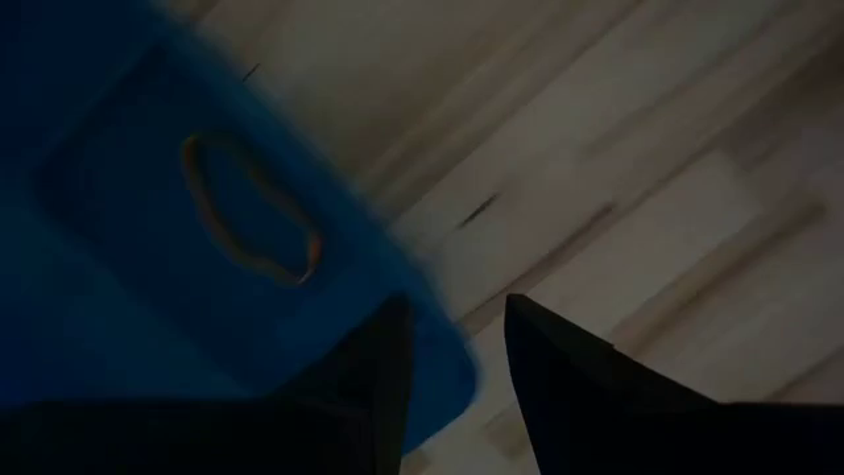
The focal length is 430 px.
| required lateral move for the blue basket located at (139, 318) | left |
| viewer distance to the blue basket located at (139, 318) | 0.200 m |
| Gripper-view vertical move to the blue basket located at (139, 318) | down |
